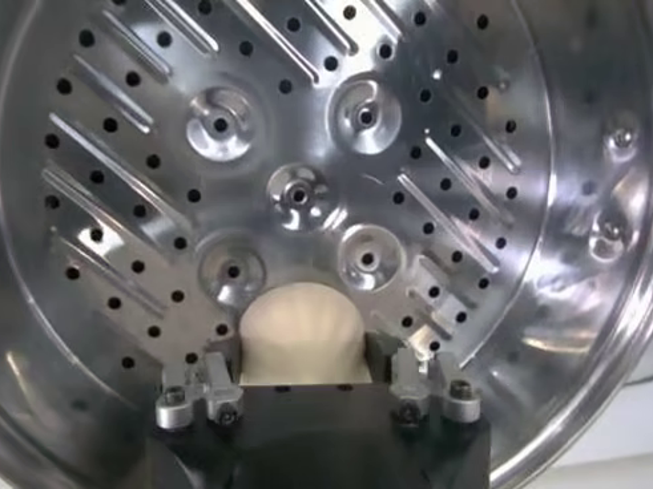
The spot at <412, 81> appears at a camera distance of twenty-two centimetres.
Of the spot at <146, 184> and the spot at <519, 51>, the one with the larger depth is the spot at <519, 51>.
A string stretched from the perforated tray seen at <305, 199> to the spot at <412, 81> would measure eight centimetres.
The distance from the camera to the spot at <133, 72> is nineteen centimetres.
